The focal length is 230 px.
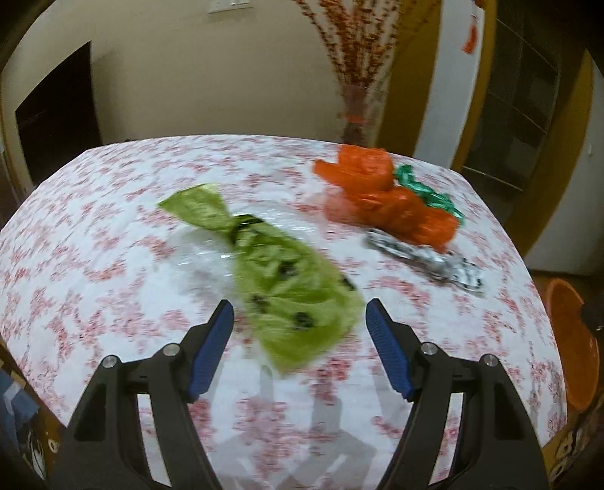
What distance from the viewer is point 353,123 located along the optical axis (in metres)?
0.50

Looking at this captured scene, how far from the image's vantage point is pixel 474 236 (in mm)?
281

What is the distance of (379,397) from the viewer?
5.26 inches

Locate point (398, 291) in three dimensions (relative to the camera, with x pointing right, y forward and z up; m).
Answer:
(0.093, 0.203, -0.043)

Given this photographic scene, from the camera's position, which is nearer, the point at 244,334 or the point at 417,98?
the point at 244,334

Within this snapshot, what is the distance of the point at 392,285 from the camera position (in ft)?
0.68

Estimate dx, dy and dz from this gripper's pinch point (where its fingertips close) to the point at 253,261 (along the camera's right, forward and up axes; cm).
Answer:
(-3.4, 3.8, 2.4)

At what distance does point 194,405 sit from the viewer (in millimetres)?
119

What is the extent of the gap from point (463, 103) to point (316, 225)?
35.82 inches

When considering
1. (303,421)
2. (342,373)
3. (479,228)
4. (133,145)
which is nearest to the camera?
(303,421)

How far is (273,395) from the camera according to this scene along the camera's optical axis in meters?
0.13

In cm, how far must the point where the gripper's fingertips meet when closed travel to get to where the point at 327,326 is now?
4.0

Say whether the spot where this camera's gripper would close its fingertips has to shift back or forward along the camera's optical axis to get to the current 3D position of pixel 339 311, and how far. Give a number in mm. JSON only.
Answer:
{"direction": "forward", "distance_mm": 38}

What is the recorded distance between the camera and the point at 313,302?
0.17 metres

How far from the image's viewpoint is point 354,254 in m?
0.23

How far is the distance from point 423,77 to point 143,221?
93.2 cm

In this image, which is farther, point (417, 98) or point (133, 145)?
point (417, 98)

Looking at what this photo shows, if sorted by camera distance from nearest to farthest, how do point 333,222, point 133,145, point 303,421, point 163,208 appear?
point 303,421 → point 163,208 → point 333,222 → point 133,145

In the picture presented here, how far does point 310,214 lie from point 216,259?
142mm

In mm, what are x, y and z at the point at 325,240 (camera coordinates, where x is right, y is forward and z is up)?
(27, 246, 6)

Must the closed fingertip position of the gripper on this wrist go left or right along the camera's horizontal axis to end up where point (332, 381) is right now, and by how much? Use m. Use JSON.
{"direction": "right", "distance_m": 0.023}

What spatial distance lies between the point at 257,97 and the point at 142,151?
51.7 cm

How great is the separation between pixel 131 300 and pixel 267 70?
0.86 metres

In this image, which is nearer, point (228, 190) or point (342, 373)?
point (342, 373)

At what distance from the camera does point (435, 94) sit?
629mm

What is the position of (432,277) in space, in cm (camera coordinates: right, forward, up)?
(14.1, 21.9, -3.3)

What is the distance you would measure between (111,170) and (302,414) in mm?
542
